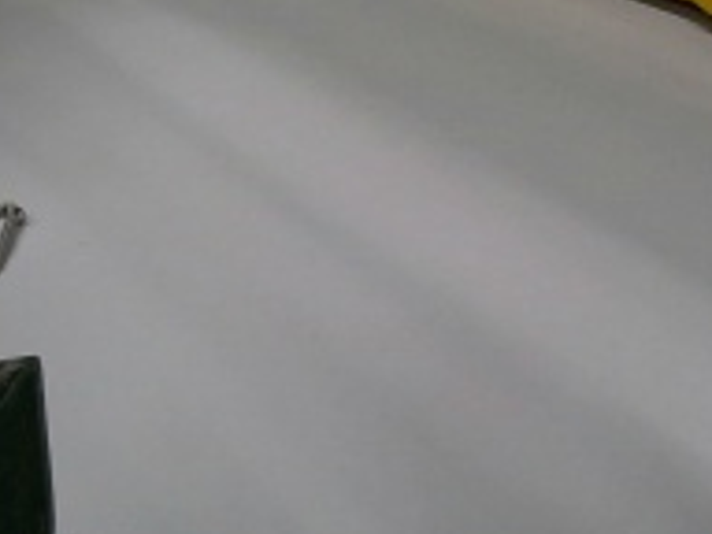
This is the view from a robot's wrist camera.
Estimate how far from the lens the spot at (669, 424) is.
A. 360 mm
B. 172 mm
B. 172 mm
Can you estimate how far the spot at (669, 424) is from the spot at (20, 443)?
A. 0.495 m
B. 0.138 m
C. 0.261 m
B. 0.138 m
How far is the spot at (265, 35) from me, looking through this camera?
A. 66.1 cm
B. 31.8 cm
B. 31.8 cm
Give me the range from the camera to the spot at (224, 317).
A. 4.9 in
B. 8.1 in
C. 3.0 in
B. 8.1 in
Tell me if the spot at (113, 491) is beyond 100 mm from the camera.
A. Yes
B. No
A. Yes
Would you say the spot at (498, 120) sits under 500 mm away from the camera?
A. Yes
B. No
A. Yes
